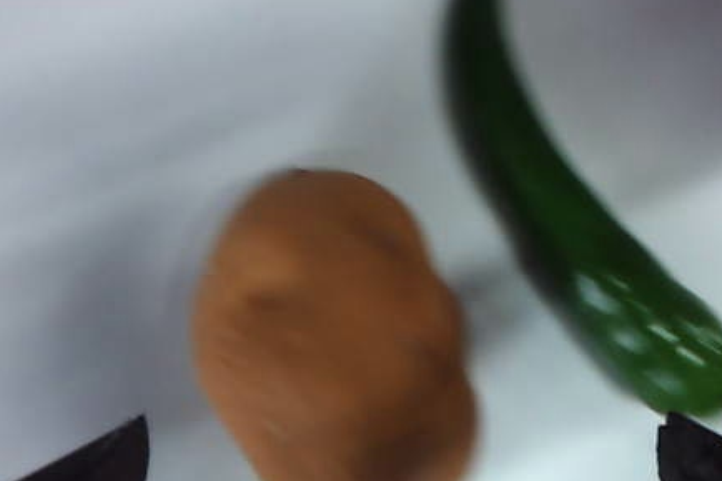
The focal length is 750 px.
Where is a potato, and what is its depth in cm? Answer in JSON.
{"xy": [330, 330], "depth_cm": 16.0}
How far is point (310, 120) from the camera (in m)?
0.23
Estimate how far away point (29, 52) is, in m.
0.23
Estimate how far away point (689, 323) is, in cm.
19.8
